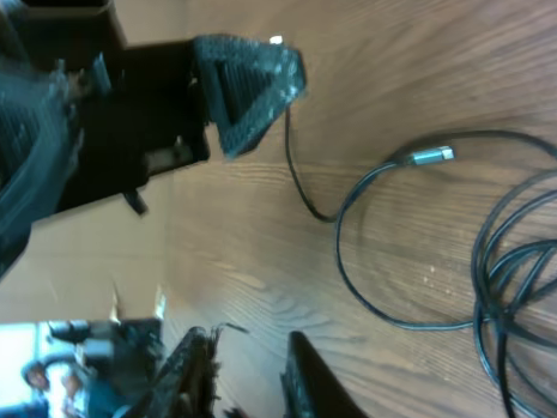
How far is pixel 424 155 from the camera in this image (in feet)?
1.06

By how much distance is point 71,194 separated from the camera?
0.533 feet

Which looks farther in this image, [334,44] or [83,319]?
[83,319]

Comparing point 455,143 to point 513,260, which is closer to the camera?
point 513,260

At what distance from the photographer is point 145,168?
0.622 feet

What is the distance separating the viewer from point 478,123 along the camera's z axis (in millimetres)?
287

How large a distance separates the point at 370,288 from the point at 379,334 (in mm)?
41

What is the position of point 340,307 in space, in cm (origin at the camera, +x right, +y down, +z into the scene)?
(6.2, 9.9, 39.7)

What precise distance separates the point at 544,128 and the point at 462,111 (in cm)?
5.9

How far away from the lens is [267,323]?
51.4 centimetres

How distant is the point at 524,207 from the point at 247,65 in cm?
20.1

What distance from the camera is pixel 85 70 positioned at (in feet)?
0.59

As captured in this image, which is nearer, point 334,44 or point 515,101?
point 515,101

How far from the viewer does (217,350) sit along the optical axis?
642 mm

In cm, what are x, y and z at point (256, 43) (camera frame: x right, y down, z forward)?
(-1.0, -7.3, 17.0)

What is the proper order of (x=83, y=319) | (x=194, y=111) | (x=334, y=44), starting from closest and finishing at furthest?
(x=194, y=111)
(x=334, y=44)
(x=83, y=319)

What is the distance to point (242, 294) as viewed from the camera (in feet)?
1.90

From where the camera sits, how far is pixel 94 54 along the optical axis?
0.612 ft

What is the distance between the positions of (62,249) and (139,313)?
0.23m

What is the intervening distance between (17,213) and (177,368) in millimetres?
97

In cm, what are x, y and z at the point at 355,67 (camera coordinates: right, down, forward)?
(7.8, -14.4, 39.9)

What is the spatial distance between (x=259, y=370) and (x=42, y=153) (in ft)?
1.56

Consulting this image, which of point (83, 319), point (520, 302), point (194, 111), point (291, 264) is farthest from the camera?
point (83, 319)
